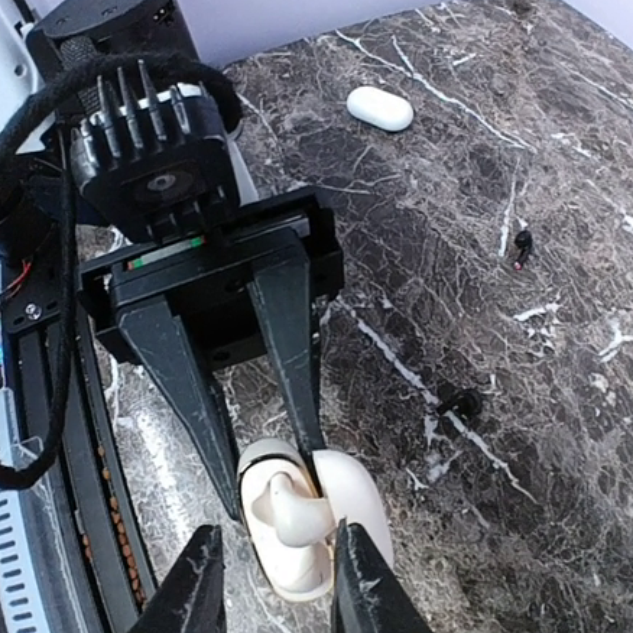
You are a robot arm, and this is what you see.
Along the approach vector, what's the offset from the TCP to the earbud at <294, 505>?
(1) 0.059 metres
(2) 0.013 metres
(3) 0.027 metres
3
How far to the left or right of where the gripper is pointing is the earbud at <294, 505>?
Right 0.004 metres.
